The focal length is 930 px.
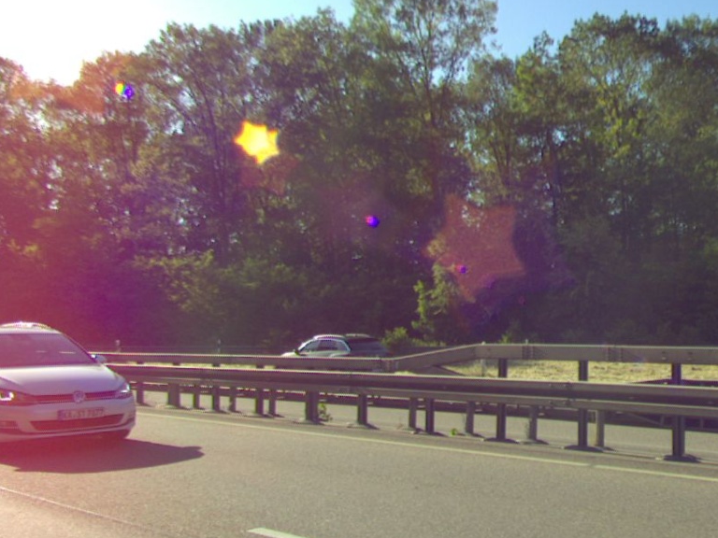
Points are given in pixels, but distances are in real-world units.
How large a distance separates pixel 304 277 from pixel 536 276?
27229 millimetres

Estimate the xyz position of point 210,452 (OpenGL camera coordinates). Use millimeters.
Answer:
(-1659, -2085, -11364)

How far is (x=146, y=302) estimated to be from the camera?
69.0m

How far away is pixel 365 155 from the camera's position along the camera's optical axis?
66899 millimetres

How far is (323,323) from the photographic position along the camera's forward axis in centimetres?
6273

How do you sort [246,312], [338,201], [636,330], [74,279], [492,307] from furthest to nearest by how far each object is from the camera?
1. [338,201]
2. [74,279]
3. [246,312]
4. [492,307]
5. [636,330]

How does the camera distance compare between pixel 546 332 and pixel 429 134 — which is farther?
pixel 429 134

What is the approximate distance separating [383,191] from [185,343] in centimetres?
1731

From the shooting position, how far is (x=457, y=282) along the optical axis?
184 ft

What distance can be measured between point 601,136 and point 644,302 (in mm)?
22245

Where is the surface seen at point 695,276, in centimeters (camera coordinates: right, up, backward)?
(2052, -32, -5458)

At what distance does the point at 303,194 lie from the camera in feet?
250

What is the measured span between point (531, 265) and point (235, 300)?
22197 millimetres

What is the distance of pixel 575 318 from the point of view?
53.2m

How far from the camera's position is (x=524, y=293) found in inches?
2182

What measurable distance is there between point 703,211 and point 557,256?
427 inches

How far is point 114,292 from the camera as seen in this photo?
70452mm

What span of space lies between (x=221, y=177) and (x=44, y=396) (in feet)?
226

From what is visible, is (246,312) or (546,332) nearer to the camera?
(546,332)

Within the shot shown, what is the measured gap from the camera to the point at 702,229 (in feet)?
225

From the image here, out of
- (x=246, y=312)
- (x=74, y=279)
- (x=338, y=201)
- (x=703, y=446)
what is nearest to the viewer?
(x=703, y=446)

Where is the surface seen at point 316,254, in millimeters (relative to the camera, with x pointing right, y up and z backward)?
(-3167, 1152, -78616)
